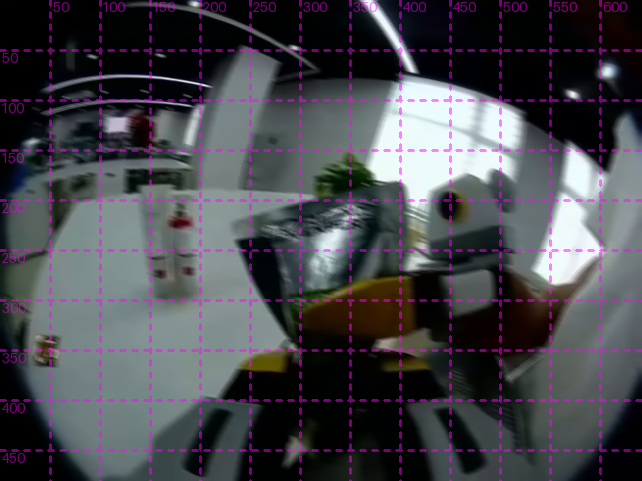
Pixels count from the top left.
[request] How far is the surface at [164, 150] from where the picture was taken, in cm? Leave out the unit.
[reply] 314.8
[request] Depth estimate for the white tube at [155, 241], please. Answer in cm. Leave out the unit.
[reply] 24.2
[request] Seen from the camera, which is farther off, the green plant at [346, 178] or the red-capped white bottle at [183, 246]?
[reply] green plant
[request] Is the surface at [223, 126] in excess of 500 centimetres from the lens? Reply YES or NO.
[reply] NO
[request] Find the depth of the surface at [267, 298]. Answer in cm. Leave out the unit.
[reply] 11.8
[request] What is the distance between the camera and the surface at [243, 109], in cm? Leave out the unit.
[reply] 213.0
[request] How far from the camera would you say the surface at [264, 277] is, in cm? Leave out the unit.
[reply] 11.9
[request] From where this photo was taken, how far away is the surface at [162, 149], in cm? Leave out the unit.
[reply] 308.6
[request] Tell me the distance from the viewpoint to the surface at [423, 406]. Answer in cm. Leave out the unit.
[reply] 5.3
